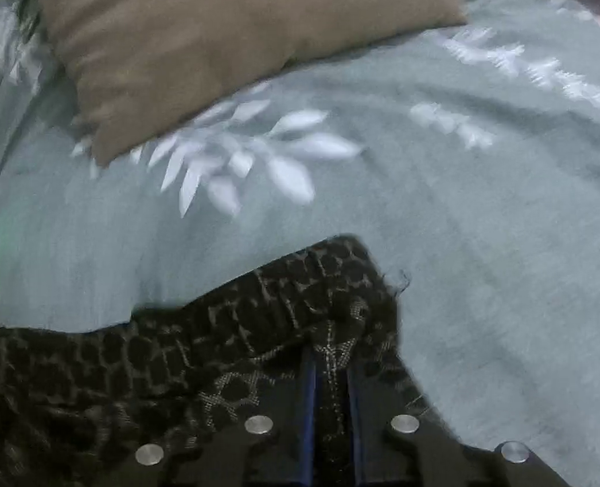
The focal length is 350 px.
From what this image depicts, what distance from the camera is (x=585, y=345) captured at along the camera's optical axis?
0.400 ft

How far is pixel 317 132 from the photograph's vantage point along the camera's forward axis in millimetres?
225

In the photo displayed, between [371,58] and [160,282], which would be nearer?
[160,282]

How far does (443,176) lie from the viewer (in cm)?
18.8

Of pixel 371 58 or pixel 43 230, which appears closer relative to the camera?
pixel 43 230

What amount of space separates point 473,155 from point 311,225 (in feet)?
0.364

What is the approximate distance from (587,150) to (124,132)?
35.6cm

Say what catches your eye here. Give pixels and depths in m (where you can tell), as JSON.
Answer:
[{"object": "bedspread", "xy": [533, 215], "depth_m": 0.166}, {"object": "pants", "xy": [160, 358]}]

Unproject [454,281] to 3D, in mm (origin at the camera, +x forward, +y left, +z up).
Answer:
(153, -72, -17)

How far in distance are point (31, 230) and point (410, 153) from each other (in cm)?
29.5

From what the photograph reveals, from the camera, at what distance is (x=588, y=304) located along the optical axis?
0.133m

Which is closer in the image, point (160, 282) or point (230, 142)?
point (160, 282)

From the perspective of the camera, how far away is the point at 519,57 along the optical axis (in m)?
0.262

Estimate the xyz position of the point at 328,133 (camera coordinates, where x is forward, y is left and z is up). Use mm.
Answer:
(222, -18, 72)

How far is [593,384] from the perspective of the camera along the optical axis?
4.36 inches

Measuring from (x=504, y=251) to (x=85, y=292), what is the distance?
0.797ft

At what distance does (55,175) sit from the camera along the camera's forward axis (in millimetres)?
270

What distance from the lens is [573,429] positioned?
4.04 inches
